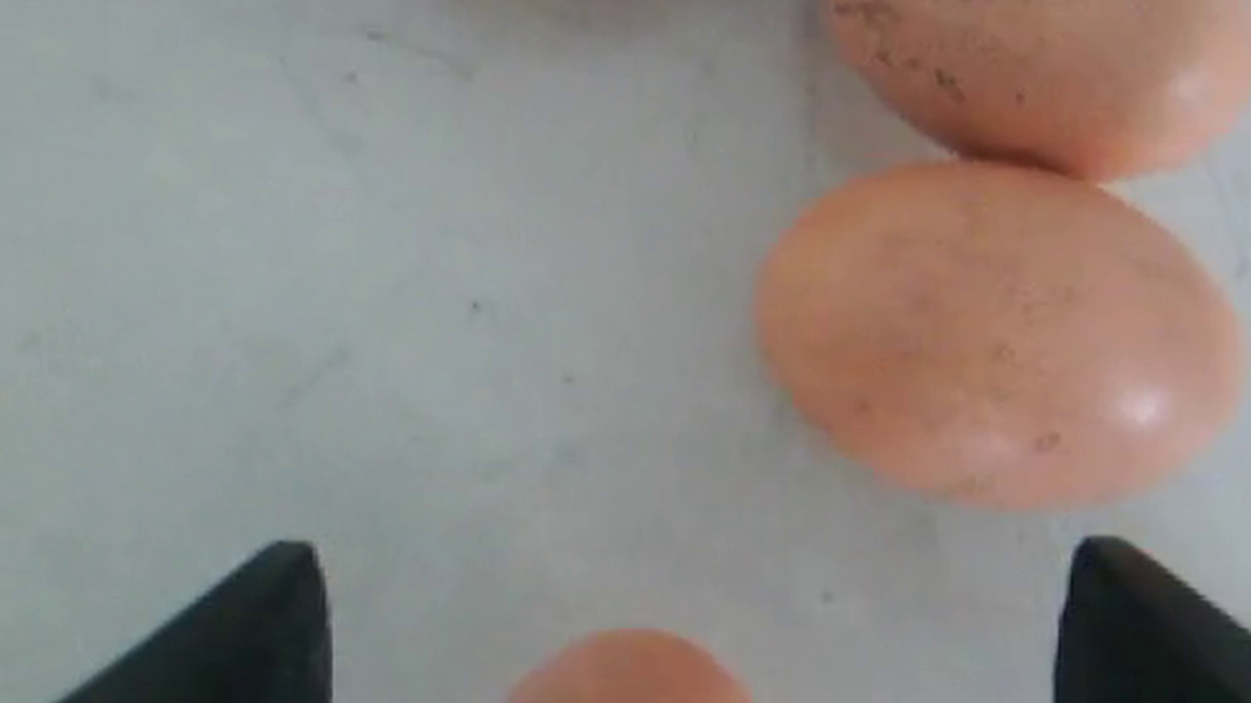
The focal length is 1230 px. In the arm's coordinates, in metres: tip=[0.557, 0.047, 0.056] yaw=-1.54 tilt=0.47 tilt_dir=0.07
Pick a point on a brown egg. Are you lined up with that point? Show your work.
Brown egg: pixel (1044, 3)
Going straight down, the gripper lands at: (705, 561)
Gap right in the picture ~ 0.038 m
Gap up in the picture ~ 0.068 m
Picture right, in the arm's axes = (cos(yaw), sin(yaw)) = (cos(-1.54), sin(-1.54)) = (0.031, -1.000)
Picture up, in the arm's axes = (-sin(yaw), cos(yaw)) = (1.000, 0.031)
Move = gap right * picture right + gap up * picture up = 0.038 * (0.031, -1.000) + 0.068 * (1.000, 0.031) = (0.069, -0.036) m
Target = tip + move = (0.557, 0.047) + (0.069, -0.036) = (0.626, 0.011) m
Length of the move = sqrt(0.069**2 + (-0.036)**2) = 0.078 m
Lined up (within 0.02 m)? 0.078 >= 0.02, so no
